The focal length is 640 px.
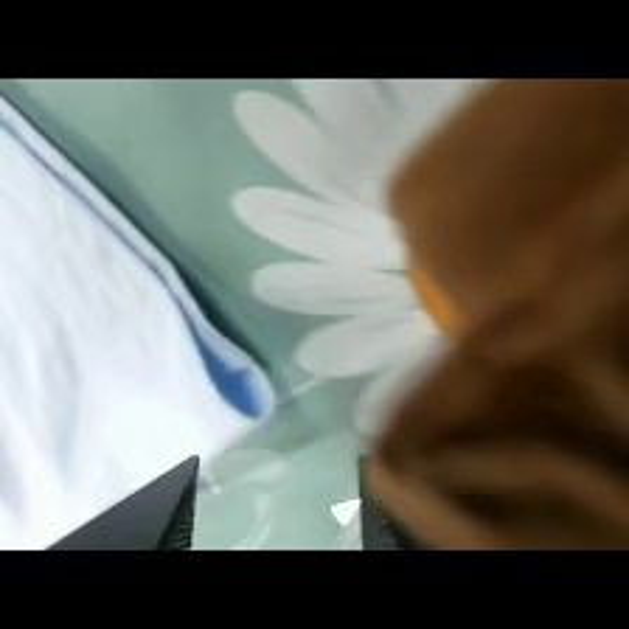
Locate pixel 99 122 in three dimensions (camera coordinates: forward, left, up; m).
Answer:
(0.165, 0.044, 0.058)

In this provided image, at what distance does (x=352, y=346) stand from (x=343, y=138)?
0.176ft

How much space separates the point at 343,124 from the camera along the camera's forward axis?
0.427ft

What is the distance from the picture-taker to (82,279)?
208 mm

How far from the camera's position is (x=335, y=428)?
0.610ft

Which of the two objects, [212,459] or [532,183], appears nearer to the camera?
[532,183]

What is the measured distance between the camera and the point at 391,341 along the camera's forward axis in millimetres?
156

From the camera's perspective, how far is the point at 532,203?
12.0 centimetres

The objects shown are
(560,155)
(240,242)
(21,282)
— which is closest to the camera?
(560,155)

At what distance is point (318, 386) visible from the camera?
0.179 meters

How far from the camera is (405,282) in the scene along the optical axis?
14.5 cm

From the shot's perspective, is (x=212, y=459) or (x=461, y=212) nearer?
(x=461, y=212)

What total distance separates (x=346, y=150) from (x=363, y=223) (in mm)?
16

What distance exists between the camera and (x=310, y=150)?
0.451ft

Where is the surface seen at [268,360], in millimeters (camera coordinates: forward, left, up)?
(184, 1, -3)

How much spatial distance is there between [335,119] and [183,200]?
0.166 feet

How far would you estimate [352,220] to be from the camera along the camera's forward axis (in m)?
0.142

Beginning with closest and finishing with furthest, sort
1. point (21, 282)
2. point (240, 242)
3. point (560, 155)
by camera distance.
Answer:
1. point (560, 155)
2. point (240, 242)
3. point (21, 282)

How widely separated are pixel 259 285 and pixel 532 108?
0.259ft

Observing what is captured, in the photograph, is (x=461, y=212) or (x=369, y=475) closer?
(x=461, y=212)

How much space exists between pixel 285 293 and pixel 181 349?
51 millimetres

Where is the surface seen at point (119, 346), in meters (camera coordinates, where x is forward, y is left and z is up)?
(0.220, 0.053, 0.001)

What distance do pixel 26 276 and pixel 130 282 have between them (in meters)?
0.051
